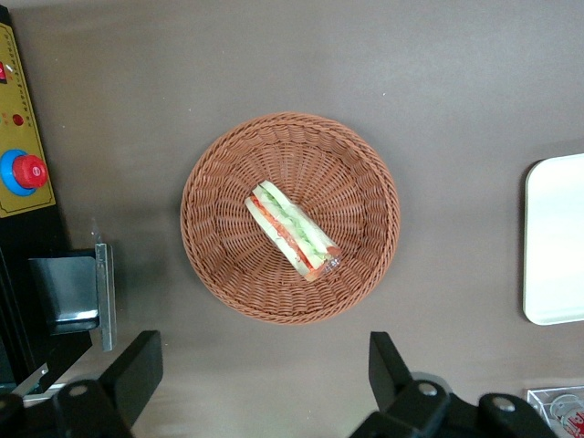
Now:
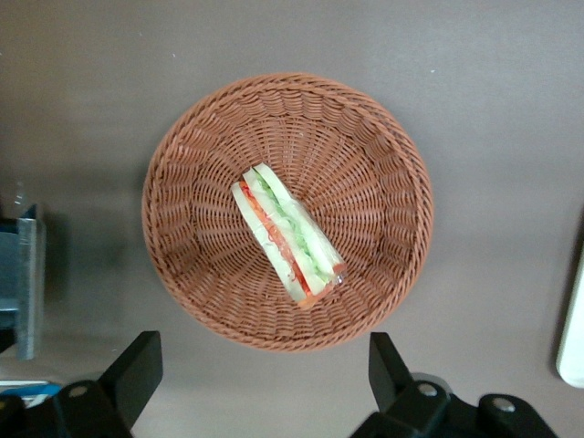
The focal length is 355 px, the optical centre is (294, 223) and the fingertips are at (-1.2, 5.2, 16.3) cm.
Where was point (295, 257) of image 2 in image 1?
[298, 245]
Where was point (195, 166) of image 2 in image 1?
[215, 189]
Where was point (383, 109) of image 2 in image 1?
[349, 129]
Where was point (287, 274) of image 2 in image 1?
[294, 257]
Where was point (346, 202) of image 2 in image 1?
[333, 201]
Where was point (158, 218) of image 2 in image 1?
[193, 232]
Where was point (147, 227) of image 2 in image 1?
[186, 240]
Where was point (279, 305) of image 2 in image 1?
[293, 289]
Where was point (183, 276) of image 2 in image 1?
[217, 274]
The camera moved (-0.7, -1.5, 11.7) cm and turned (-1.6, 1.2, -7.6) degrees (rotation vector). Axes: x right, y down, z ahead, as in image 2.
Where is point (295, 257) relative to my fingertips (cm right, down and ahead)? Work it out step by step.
In image 1: (298, 245)
Lens distortion: small
Without the rotation = (298, 245) rotated by (1.6, -1.2, 7.6) degrees = (288, 235)
Shift in y = 235 - 257 = -22 px
Pixels from centre = 235 - 223 = 12 px
Depth = (focal length · move down - pixels from centre · move ahead) / shift = (355 · (-1.5) - 12 · 11.7) / (-22) = (-532.5 - 140.4) / (-22) = -672.9 / (-22) = 30.6 cm
Right of the camera = (x - centre x) · depth / focal length = (295 - 294) · 30.6 / 355 = 0.1 cm
Down from the camera = (y - centre y) · depth / focal length = (257 - 223) · 30.6 / 355 = 2.9 cm
From the fingertips = (right, down, depth) - fingertips = (0.1, 2.9, 30.6) - (-1.2, 5.2, 16.3) = (1.3, -2.3, 14.3) cm
Would the fingertips close on that exact spot? no
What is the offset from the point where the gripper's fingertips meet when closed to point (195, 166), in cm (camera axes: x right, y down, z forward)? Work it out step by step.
In image 1: (215, 189)
Lens distortion: small
Without the rotation = (215, 189) rotated by (1.6, -1.2, 7.6) degrees = (213, 168)
Shift in x = 213 - 195 = 18 px
Pixels from centre = 213 - 294 = -81 px
Depth = (focal length · move right - pixels from centre · move ahead) / shift = (355 · (-0.7) - (-81) · 11.7) / 18 = (-248.5 - (-947.7)) / 18 = 699.2 / 18 = 38.8 cm
Right of the camera = (x - centre x) · depth / focal length = (195 - 294) · 38.8 / 355 = -10.8 cm
Down from the camera = (y - centre y) · depth / focal length = (166 - 223) · 38.8 / 355 = -6.2 cm
From the fingertips = (right, down, depth) - fingertips = (-10.8, -6.2, 38.8) - (-1.2, 5.2, 16.3) = (-9.6, -11.4, 22.5) cm
Would the fingertips close on that exact spot? no
